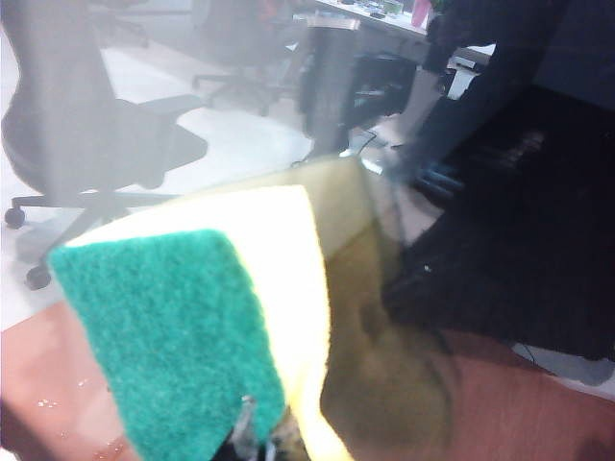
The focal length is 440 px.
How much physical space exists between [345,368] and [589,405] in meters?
0.332

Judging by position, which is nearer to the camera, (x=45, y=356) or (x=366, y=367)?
(x=45, y=356)

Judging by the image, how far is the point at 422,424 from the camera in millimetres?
514

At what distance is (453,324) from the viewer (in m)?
0.737

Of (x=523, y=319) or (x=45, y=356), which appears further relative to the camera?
(x=523, y=319)

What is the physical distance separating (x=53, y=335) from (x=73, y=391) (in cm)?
8.1

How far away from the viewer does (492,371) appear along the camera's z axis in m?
0.616

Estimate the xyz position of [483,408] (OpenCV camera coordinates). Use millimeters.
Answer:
(214, 225, 551)

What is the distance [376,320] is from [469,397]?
0.191 meters

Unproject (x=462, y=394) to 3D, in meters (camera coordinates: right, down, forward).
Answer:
(0.192, 0.211, 0.562)

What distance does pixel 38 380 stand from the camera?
45.7 cm

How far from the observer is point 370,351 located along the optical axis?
65.6 cm

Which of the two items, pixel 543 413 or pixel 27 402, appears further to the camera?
pixel 543 413

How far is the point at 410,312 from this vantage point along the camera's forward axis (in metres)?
0.741

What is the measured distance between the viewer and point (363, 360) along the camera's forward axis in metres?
0.637

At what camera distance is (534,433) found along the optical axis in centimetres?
53.6

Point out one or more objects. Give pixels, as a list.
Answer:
- sponge (208, 327)

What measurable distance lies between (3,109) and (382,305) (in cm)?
58.0
